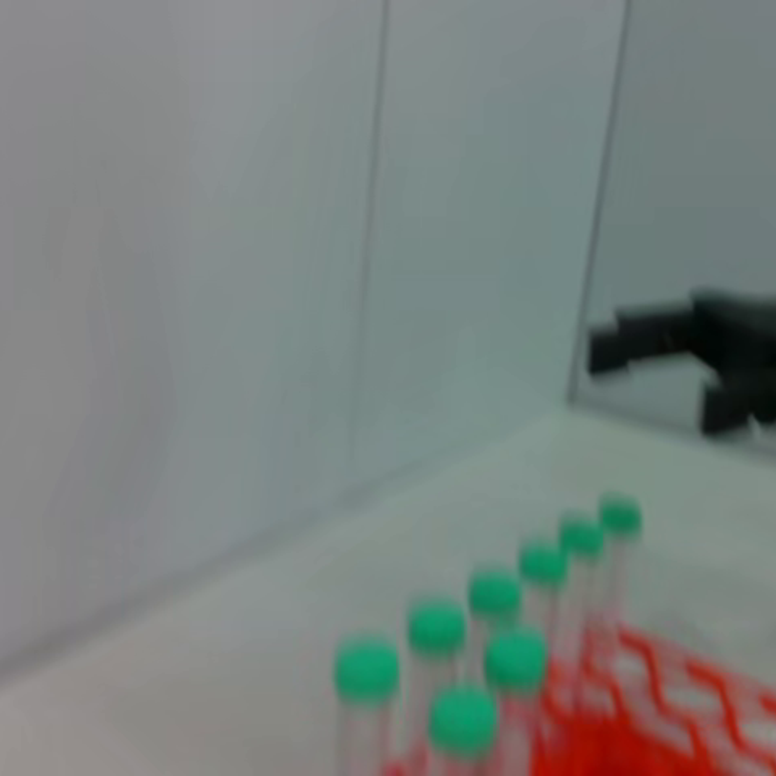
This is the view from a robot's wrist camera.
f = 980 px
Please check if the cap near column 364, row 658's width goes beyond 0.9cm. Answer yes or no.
Yes
